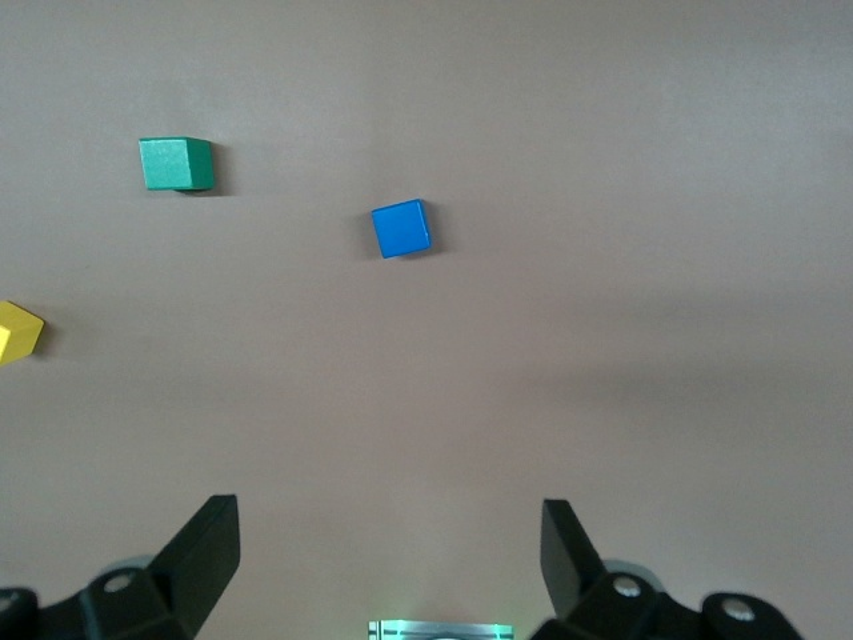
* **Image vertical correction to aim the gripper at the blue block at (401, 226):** Up.
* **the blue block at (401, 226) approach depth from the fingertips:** 36.4 cm.
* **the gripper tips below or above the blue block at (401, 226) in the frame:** Below.
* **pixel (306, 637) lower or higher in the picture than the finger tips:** Lower.
